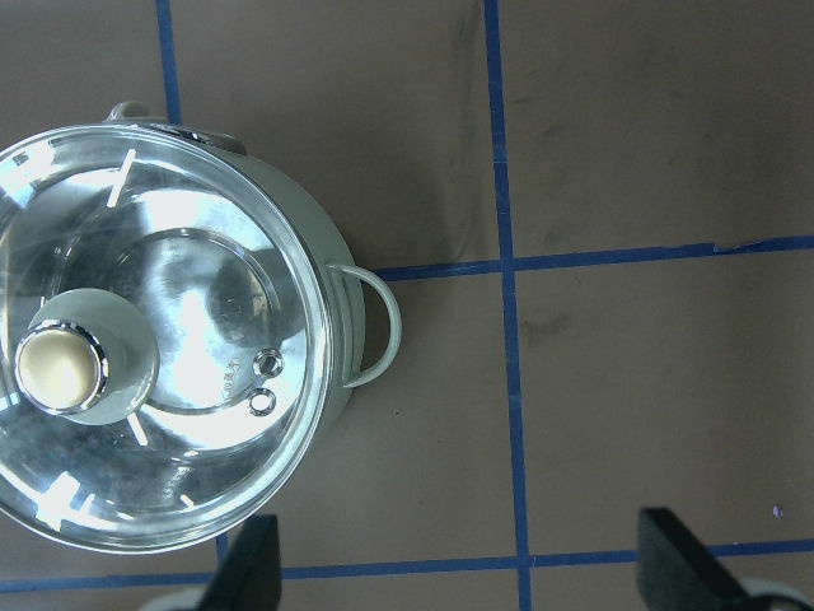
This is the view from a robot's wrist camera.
Estimate the gripper-frame move that brings the fingertips to the lid at (125, 210).
A: left 7.6 inches, then down 3.9 inches, then forward 8.8 inches
B: left 7.6 inches, then up 3.9 inches, then forward 8.8 inches
C: right 7.6 inches, then down 3.9 inches, then forward 8.8 inches
D: right 7.6 inches, then up 3.9 inches, then forward 8.8 inches
B
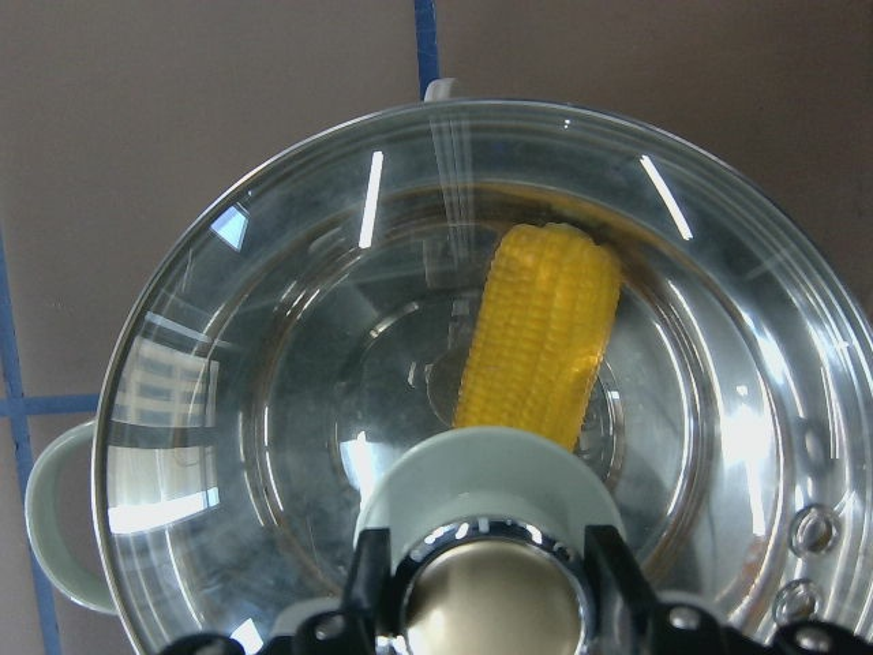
Estimate the gripper-frame move that brings the fingertips to the lid.
A: right 2.9 inches, then up 1.6 inches, then forward 4.1 inches
B: left 2.9 inches, then down 1.6 inches, then forward 4.1 inches
C: right 2.9 inches, then down 1.6 inches, then forward 4.1 inches
D: left 2.9 inches, then up 1.6 inches, then forward 4.1 inches
D
